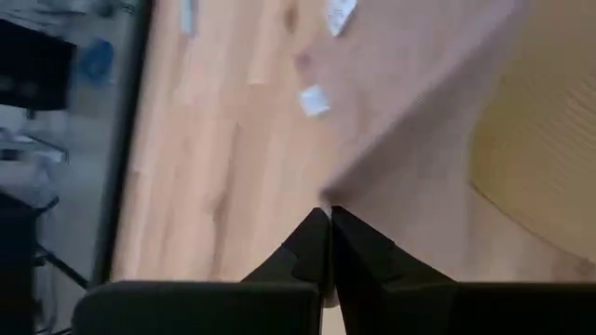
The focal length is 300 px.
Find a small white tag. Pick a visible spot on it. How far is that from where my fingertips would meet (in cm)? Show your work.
Where the fingertips would meet: pixel (328, 223), depth ≈ 11.0 cm
Small white tag: pixel (313, 99), depth ≈ 29.4 cm
Ahead = object depth - fingertip depth = 29.4 - 11.0 = 18.4 cm
Right of the fingertips ≈ 0.3 cm
Down from the fingertips ≈ -8.9 cm
Distance = sqrt(ahead^2 + right^2 + down^2) = sqrt(18.4^2 + 0.3^2 + (-8.9)^2) = 20.4 cm
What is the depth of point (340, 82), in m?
0.28
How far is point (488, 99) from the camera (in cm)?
22.4
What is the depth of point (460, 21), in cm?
23.5
